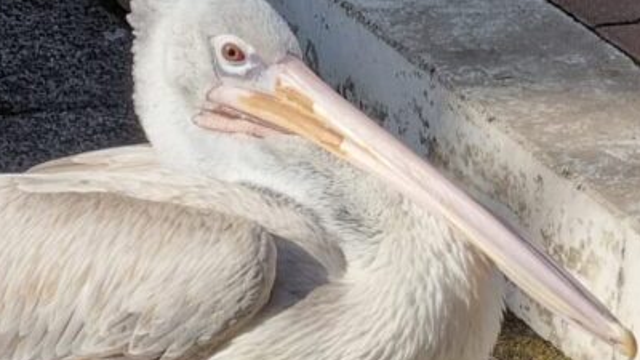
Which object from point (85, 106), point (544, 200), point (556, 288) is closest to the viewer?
point (556, 288)

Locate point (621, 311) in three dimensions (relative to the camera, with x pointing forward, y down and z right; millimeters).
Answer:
(2923, 179, 410)

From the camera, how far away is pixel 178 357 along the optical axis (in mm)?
2251

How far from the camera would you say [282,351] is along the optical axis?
7.34ft

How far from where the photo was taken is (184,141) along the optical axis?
95.1 inches

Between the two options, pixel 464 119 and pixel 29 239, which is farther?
pixel 464 119

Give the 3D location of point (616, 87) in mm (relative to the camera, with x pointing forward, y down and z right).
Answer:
(3344, -144, 461)

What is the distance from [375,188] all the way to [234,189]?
0.53 feet

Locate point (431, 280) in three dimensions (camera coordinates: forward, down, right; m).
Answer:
(2.26, 0.11, 0.12)

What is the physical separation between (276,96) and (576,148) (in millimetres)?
876

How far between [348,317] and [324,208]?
167 mm

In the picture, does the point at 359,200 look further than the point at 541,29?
No

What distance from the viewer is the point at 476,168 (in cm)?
323

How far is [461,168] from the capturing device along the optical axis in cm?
326

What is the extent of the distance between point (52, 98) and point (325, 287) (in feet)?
5.39

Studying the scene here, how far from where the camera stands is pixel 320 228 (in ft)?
7.72

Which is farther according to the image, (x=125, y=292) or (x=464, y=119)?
(x=464, y=119)

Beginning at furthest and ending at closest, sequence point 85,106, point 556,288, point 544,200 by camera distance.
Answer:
point 85,106
point 544,200
point 556,288

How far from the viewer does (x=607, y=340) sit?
2.21 m

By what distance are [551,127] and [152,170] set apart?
3.00ft

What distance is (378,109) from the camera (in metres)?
3.48

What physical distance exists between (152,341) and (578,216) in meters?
0.93

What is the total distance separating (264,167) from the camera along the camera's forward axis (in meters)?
2.40
